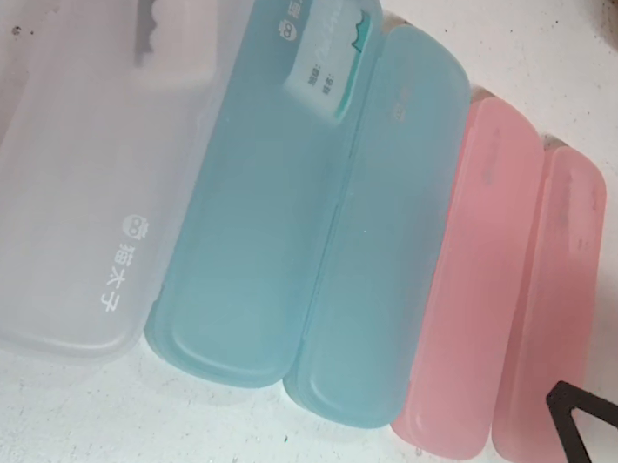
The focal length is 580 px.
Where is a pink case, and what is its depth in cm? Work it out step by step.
Pixel: (463, 331)
Edges: (434, 453), (518, 112)
Size in the image = sqrt((518 - 434)**2 + (453 - 112)**2) = 351 px
True size ~ 22.0 cm
Depth = focal length * true size / size in the image = 580 * 22.0 / 351 = 36.4 cm
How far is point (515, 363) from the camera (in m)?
0.411
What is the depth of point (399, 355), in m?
0.336
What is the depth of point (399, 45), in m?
0.349
